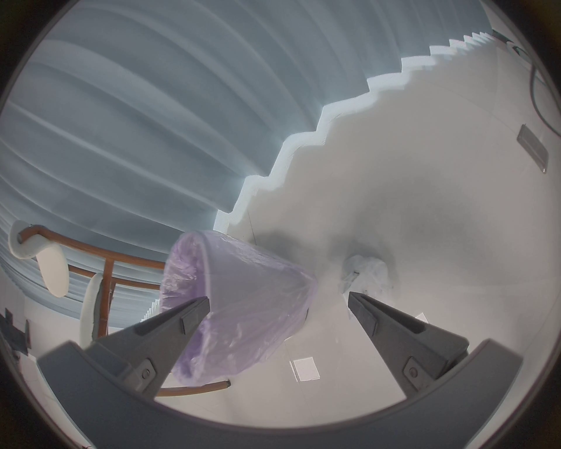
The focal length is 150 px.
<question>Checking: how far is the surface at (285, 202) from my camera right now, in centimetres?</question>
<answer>45.4 centimetres, roughly.</answer>
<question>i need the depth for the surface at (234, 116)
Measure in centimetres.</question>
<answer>The surface at (234, 116) sits about 36.0 centimetres away.</answer>
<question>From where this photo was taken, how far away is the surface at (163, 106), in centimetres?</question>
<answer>Somewhere near 24.9 centimetres.</answer>
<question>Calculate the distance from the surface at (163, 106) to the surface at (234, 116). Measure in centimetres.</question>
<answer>Somewhere around 19.0 centimetres.</answer>
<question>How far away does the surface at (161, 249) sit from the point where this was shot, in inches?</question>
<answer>23.0 inches or so.</answer>
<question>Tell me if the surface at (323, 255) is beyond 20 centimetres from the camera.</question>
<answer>yep</answer>
